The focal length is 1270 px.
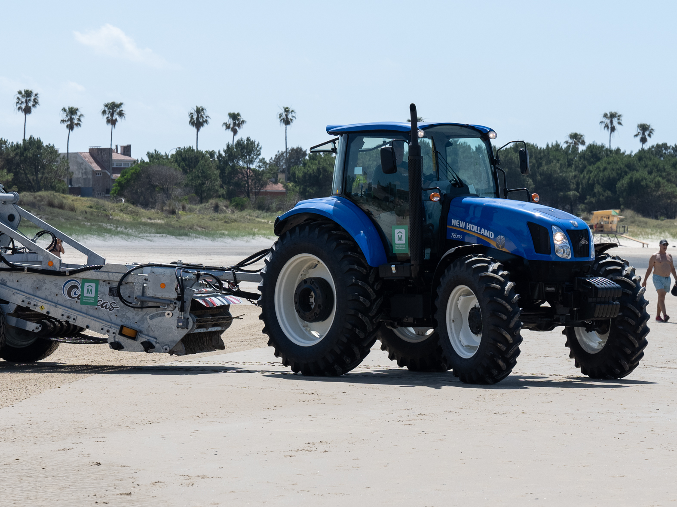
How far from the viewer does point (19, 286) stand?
13.5 m

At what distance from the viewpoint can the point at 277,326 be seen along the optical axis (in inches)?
528

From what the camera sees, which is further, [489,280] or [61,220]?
[61,220]

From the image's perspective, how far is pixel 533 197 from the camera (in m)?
13.5

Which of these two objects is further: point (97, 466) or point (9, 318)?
point (9, 318)

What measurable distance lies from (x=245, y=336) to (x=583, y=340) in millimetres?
6718

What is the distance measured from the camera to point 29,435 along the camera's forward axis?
353 inches

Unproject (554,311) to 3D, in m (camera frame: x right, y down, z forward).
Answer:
(2.09, 0.56, 12.27)

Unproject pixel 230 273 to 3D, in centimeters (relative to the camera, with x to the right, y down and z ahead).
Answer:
(-118, 22, 1382)

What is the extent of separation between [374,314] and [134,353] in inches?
168

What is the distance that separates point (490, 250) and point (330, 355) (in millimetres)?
1965

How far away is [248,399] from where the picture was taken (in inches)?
433

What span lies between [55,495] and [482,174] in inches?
282

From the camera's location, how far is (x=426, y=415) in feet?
32.8

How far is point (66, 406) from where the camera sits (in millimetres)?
10493

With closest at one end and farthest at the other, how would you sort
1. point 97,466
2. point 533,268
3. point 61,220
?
point 97,466
point 533,268
point 61,220

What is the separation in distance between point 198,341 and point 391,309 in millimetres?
2065

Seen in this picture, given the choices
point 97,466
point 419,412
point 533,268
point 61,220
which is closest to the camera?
point 97,466

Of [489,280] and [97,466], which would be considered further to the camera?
[489,280]

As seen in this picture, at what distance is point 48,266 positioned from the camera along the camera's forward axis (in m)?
13.5

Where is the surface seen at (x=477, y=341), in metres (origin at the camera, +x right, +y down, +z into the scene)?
(1.33, 0.84, 12.11)

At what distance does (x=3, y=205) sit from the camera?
14.5 meters

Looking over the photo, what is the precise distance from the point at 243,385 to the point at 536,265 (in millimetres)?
3009
